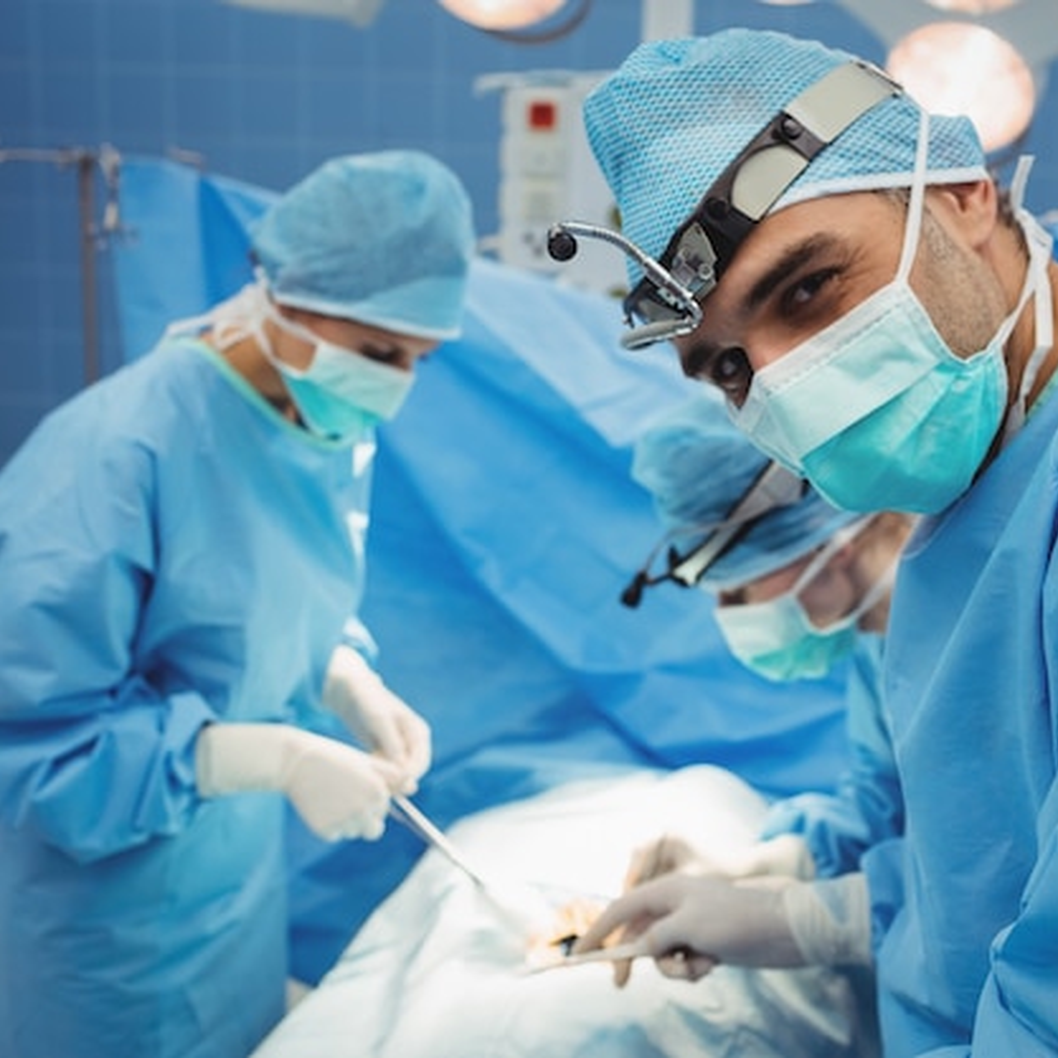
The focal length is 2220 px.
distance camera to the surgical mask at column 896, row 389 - 1.33 meters
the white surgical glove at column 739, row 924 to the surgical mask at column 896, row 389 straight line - 0.47 meters
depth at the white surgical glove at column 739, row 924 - 1.61 meters
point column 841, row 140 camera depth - 1.32 meters
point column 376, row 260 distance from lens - 1.92 meters
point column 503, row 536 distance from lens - 2.20 meters
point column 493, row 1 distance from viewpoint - 1.90 meters
